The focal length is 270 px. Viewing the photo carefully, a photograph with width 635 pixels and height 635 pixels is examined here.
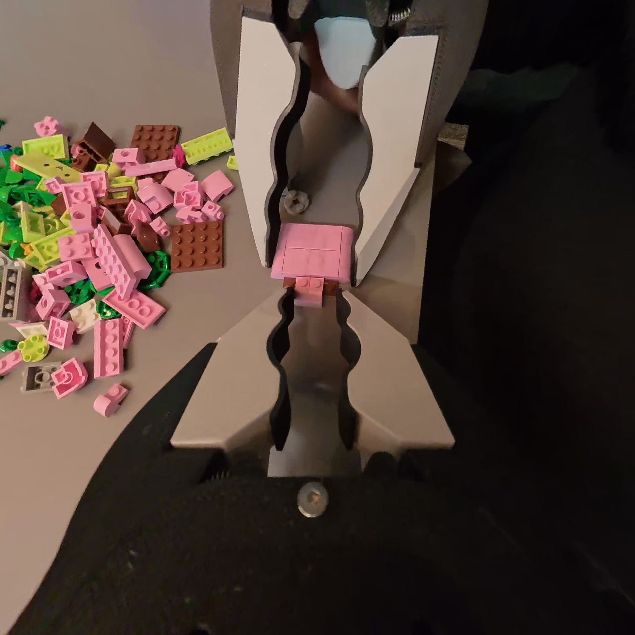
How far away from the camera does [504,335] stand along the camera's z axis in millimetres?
119

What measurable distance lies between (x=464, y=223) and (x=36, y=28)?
0.385 meters

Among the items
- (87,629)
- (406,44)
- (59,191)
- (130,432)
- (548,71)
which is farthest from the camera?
(548,71)

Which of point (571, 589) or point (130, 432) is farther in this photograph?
point (130, 432)

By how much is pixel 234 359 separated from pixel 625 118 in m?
0.177

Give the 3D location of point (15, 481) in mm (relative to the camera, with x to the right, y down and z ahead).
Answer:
(-162, 87, 142)

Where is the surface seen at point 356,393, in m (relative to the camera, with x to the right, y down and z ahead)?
(0.011, 0.022, 0.077)

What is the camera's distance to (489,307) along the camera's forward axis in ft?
0.418

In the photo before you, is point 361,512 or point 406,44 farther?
point 406,44

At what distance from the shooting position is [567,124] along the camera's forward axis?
0.127 meters

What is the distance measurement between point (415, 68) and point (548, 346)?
11.7 cm

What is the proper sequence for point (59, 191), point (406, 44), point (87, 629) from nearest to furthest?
point (87, 629) < point (406, 44) < point (59, 191)

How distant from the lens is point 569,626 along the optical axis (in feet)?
0.124

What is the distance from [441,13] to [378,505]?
0.147 m

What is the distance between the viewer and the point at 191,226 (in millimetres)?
168

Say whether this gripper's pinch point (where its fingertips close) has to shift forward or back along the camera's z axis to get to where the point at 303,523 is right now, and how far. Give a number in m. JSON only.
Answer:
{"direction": "back", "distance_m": 0.106}

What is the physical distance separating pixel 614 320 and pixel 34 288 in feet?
0.920

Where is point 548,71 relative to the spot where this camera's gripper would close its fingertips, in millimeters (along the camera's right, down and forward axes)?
(181, -178, 56)

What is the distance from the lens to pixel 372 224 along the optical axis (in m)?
0.127

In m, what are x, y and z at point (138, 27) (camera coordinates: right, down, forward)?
(-0.148, -0.240, 0.221)

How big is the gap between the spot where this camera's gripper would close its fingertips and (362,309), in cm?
4.4

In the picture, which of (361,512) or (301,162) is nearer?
(361,512)

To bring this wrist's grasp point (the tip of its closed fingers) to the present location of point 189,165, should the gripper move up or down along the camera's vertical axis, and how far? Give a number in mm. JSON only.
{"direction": "up", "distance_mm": 91}

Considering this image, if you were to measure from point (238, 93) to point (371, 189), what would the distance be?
70mm

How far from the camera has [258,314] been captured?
11.1 centimetres

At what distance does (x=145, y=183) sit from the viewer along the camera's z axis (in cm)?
17.2

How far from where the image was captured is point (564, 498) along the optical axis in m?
0.097
